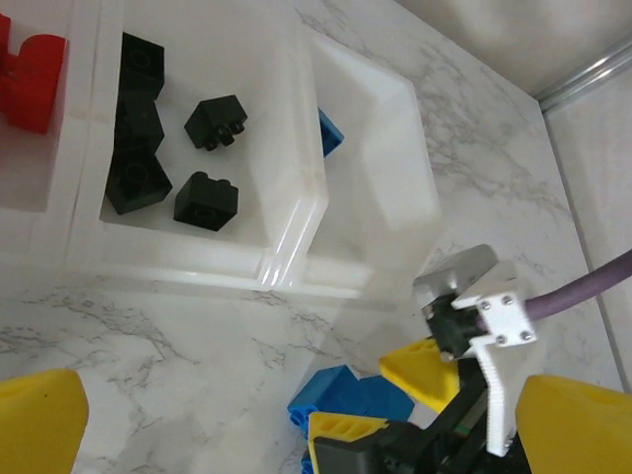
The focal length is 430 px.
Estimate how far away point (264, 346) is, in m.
0.291
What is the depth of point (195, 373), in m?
0.259
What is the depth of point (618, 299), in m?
0.627
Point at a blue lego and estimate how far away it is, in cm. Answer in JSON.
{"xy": [333, 391], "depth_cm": 27.2}
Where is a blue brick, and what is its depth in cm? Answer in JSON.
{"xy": [391, 404], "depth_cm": 29.5}
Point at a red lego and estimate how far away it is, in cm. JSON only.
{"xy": [29, 81], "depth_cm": 22.6}
